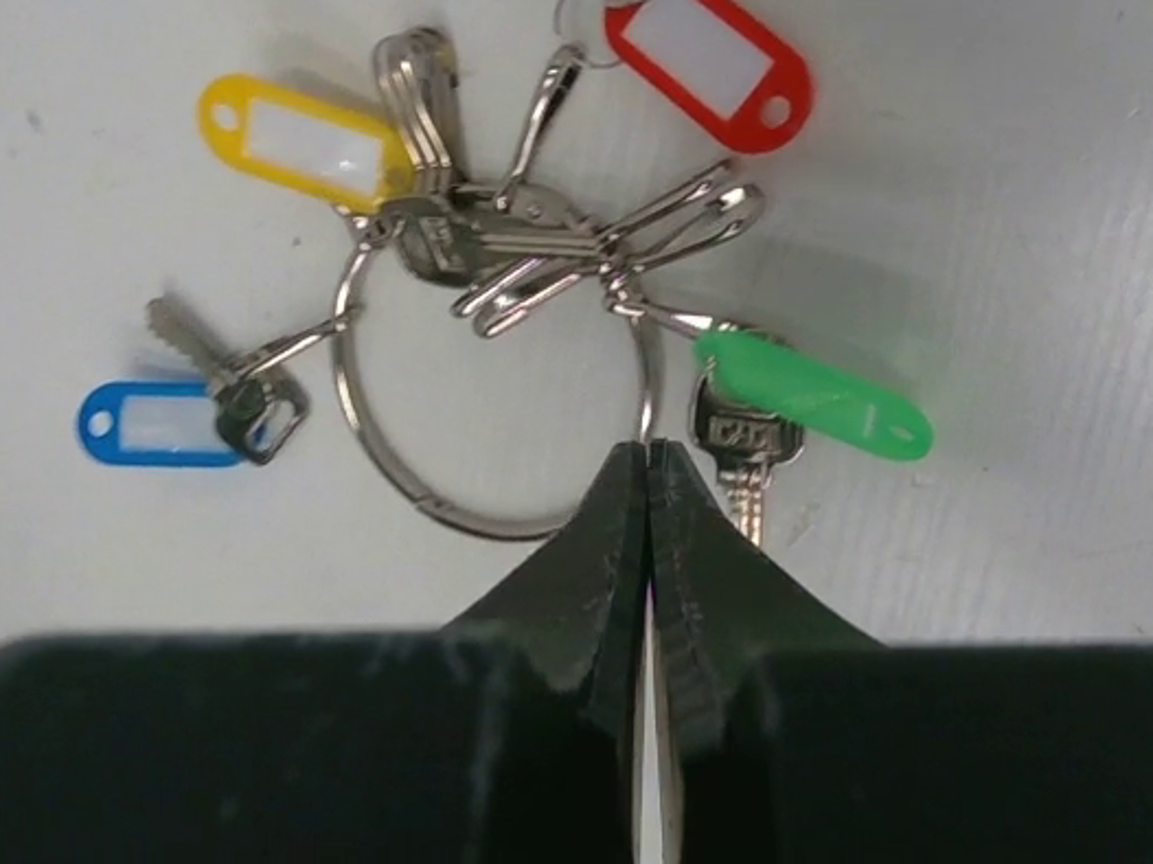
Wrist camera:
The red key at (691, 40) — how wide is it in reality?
2.3 centimetres
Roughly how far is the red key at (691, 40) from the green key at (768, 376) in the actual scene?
6.9 centimetres
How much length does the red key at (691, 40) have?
4.1 centimetres
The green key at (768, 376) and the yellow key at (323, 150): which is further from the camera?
The yellow key
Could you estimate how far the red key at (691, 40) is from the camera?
19.0 centimetres
